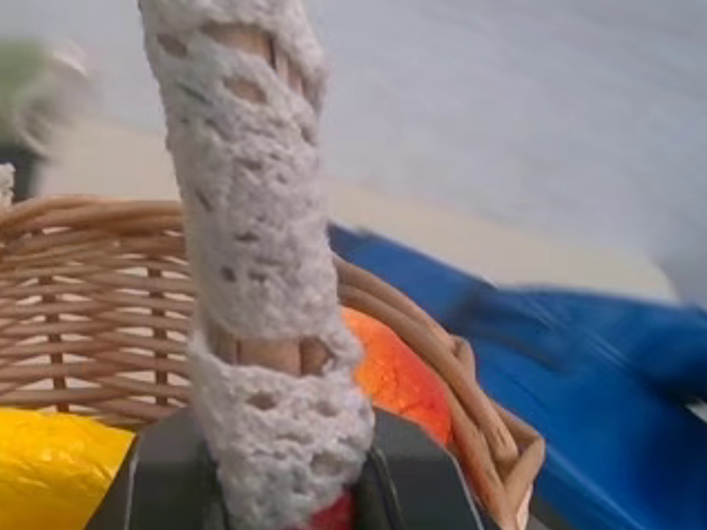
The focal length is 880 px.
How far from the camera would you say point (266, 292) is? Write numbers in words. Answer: Seven centimetres
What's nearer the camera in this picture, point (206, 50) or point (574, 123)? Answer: Point (206, 50)
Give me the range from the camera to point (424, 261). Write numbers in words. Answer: Forty-eight centimetres
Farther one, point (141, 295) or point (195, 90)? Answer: Point (141, 295)
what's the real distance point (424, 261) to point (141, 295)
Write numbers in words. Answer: Twenty-three centimetres
